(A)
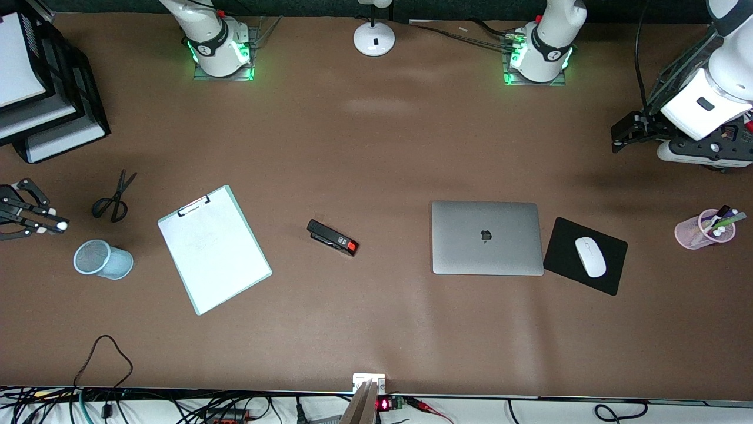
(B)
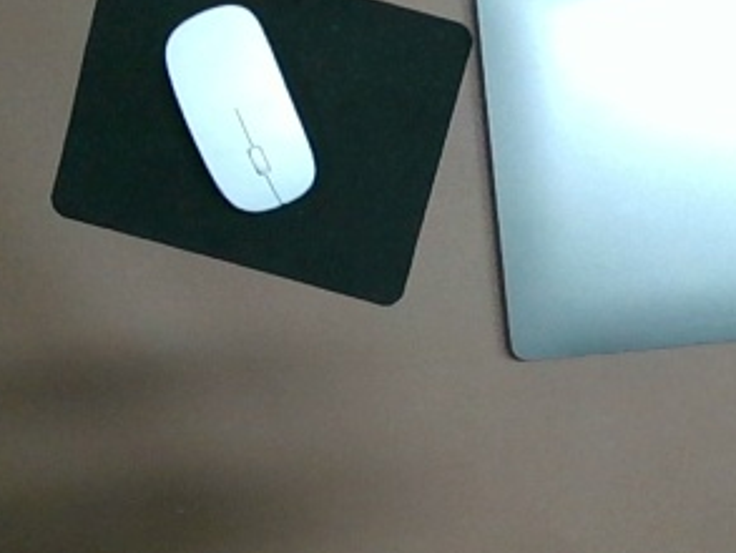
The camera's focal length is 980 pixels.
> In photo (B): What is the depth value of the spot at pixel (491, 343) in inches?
21.6
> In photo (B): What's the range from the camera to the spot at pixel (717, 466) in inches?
21.5
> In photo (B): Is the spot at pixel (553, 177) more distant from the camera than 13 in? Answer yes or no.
yes
